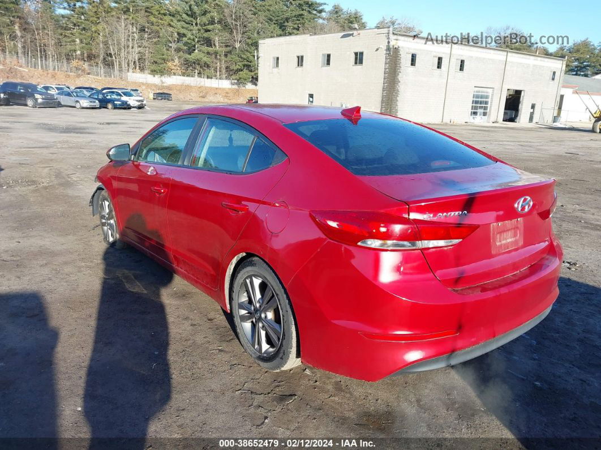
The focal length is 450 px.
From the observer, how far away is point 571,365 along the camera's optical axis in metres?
3.07

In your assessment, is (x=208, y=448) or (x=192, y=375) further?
(x=192, y=375)

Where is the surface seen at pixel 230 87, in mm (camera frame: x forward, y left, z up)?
(73562, 11385, 22402)

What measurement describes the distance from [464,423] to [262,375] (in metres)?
1.25

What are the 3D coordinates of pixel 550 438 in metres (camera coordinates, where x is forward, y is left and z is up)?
(2.42, -1.34, -1.14)

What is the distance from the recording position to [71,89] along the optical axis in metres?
40.1

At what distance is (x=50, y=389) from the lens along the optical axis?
108 inches

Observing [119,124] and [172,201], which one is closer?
[172,201]

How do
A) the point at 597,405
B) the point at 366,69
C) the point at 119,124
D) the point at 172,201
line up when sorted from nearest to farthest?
the point at 597,405 < the point at 172,201 < the point at 119,124 < the point at 366,69

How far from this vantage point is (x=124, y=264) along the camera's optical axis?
4.80 meters

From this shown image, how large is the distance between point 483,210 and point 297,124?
4.50ft

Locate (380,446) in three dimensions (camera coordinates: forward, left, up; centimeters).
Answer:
(235, -42, -115)

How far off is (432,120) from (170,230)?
42.4 metres

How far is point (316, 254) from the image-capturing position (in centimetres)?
239

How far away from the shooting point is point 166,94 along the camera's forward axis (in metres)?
59.3

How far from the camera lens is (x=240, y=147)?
322cm

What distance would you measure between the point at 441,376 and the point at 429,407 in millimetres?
371

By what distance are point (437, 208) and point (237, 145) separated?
1.59m

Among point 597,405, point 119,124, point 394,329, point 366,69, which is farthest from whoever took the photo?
point 366,69

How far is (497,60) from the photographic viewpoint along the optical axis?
45.3 m

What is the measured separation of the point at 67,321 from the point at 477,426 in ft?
9.92

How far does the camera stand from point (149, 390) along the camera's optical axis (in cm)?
276
